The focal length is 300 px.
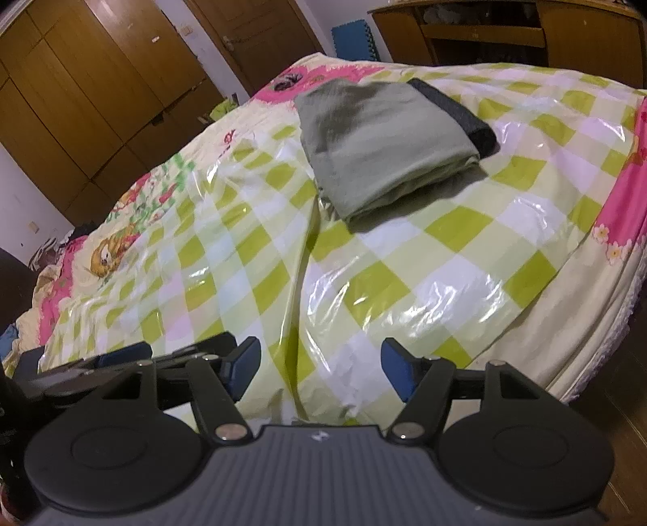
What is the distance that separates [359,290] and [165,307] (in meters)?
0.33

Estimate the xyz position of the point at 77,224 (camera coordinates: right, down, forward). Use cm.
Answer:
(-197.1, -37.4, 183.8)

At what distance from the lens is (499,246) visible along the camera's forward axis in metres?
0.22

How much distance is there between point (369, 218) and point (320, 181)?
72 mm

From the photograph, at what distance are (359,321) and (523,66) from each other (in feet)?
1.94

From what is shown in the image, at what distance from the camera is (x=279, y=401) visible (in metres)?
0.25

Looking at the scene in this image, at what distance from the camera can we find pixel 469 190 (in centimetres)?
29.3

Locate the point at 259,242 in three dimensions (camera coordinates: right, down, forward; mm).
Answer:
(-83, -39, 418)

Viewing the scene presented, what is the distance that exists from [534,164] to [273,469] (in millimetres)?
351

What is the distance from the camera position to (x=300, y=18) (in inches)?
87.52

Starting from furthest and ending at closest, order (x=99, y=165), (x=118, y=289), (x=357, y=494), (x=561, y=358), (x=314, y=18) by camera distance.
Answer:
(x=314, y=18), (x=99, y=165), (x=118, y=289), (x=561, y=358), (x=357, y=494)

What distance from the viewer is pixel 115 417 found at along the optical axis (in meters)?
0.05

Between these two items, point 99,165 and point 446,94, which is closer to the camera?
point 446,94

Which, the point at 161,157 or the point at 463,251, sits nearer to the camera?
the point at 463,251

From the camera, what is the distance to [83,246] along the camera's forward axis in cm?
102.2

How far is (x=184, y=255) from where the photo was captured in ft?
1.66

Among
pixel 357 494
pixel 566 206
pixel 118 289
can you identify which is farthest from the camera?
pixel 118 289

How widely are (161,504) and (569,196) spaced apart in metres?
0.34

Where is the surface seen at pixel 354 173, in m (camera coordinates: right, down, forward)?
(0.042, -0.110, 0.328)

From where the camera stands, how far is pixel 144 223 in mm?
744

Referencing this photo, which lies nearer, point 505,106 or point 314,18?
point 505,106

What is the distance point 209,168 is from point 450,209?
59.2 centimetres

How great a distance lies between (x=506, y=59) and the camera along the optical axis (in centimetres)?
91.1
